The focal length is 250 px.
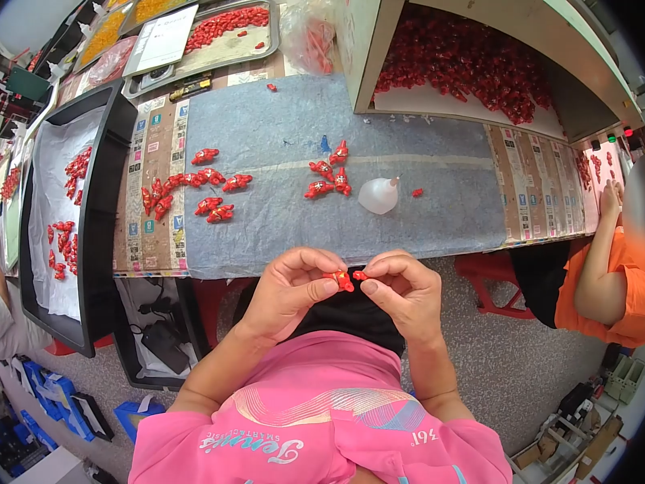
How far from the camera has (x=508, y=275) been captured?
68.3 centimetres

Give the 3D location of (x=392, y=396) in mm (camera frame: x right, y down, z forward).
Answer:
(86, 181, 245)

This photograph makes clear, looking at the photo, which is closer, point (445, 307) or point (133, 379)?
point (133, 379)

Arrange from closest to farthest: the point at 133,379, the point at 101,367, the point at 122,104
1. the point at 122,104
2. the point at 133,379
3. the point at 101,367

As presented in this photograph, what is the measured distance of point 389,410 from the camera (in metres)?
0.22

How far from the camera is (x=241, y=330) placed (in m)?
0.26

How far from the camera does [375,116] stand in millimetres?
332

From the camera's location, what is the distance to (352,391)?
0.809 ft

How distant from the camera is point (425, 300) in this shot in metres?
0.24

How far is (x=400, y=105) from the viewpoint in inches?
12.86

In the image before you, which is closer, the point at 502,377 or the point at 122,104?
the point at 122,104

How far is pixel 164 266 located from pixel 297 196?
22.4 cm

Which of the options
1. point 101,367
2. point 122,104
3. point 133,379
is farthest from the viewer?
point 101,367

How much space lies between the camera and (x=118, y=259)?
31.4cm

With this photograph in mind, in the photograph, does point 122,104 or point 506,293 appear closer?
point 122,104

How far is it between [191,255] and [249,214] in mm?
104

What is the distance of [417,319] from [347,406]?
11.9cm

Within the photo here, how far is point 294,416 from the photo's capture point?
200 mm

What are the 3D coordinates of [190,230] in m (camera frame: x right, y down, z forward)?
(-0.186, -0.017, 0.318)

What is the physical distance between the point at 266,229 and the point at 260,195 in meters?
0.05

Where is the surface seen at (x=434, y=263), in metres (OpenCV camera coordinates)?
(0.516, 0.095, 1.057)

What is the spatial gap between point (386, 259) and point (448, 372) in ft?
0.77

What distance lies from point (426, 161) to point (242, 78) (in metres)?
0.32
